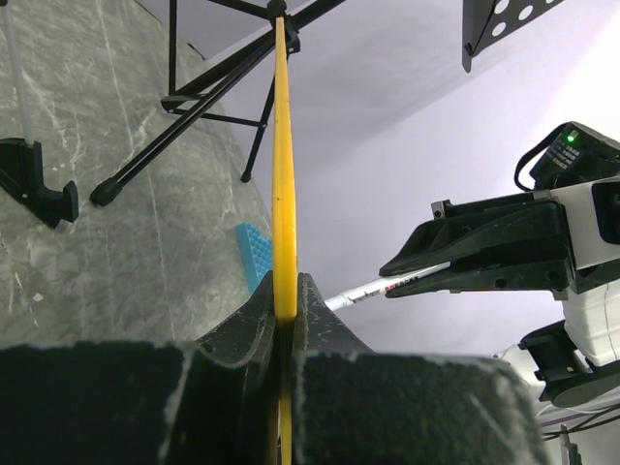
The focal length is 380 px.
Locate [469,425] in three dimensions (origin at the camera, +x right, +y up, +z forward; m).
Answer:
(0.013, -0.015, 0.030)

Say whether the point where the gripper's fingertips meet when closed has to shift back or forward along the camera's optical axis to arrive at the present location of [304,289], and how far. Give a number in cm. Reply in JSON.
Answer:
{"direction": "back", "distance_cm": 3.0}

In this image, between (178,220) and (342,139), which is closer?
(178,220)

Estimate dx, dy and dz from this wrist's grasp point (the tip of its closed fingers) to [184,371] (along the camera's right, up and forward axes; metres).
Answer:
(-0.005, 0.005, -0.115)

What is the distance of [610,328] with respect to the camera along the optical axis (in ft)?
1.448

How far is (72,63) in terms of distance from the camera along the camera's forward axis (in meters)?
0.406

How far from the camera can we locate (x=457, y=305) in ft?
2.665

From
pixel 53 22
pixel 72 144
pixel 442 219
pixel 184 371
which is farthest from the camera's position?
pixel 53 22

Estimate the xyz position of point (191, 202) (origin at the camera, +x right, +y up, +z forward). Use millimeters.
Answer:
(-164, 45, 529)

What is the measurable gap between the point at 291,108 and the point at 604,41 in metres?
0.630

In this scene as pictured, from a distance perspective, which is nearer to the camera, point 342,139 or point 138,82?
point 138,82

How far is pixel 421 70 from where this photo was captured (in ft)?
2.598

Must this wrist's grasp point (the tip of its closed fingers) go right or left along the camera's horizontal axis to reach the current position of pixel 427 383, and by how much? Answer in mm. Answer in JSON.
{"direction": "right", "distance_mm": 16}

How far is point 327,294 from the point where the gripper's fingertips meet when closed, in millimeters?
720

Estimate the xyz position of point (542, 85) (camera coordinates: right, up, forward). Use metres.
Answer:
(0.467, 0.299, 0.751)

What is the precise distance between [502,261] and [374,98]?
24.61 inches

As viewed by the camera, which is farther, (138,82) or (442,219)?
(138,82)

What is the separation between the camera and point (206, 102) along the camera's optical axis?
414 mm

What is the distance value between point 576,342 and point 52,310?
23.15 inches

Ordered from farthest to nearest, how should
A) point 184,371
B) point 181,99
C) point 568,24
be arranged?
point 568,24 → point 181,99 → point 184,371

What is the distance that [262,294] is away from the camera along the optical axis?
11.5 cm

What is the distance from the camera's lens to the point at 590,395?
0.495 metres

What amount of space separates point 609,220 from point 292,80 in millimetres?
728

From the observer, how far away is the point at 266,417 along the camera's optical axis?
71 mm

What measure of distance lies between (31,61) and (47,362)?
1.417 feet

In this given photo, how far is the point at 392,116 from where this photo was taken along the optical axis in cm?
80.8

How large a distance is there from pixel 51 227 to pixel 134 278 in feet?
0.289
